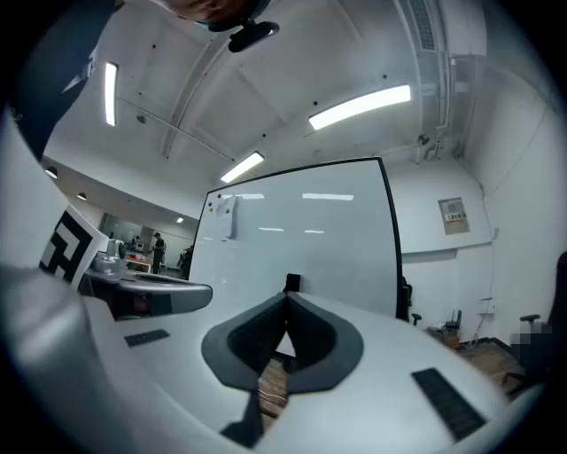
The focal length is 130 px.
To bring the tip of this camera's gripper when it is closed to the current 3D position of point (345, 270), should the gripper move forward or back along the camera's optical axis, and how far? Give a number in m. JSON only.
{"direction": "forward", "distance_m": 0.355}

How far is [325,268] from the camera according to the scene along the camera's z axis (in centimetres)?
49.2

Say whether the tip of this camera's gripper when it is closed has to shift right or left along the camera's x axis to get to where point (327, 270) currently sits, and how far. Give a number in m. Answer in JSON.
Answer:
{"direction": "right", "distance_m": 0.165}

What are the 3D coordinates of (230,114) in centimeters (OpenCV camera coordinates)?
(-96.5, -195.3, 181.3)

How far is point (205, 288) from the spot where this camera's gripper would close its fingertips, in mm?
85

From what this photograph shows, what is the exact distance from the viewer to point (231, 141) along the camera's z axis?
7.745 ft

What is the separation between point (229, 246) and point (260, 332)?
724mm

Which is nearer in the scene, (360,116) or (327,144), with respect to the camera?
(360,116)

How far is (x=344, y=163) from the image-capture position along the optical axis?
0.59 m

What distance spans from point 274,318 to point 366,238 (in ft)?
1.61

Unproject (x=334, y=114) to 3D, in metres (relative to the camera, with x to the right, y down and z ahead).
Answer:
(0.557, -1.299, 1.222)

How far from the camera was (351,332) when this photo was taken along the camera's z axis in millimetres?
50

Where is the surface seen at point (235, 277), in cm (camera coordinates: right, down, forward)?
(-26.7, 26.2, 64.8)

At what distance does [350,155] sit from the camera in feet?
7.58

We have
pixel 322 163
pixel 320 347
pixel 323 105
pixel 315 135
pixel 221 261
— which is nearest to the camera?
pixel 320 347

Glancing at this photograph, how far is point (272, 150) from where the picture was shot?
7.961 feet

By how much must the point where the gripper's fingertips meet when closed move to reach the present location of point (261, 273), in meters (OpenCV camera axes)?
(-0.107, 0.163, 0.488)

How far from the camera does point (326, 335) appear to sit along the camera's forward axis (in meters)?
0.06

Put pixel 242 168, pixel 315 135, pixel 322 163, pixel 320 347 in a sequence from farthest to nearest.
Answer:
1. pixel 242 168
2. pixel 315 135
3. pixel 322 163
4. pixel 320 347

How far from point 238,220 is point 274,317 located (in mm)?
731

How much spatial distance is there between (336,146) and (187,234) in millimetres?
5808

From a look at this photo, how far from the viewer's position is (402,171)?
2001mm

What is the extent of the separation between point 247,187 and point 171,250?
17.739ft

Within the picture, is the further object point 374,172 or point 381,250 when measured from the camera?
point 374,172

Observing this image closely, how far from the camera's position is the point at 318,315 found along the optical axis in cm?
7.0

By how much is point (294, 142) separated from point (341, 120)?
3.633 ft
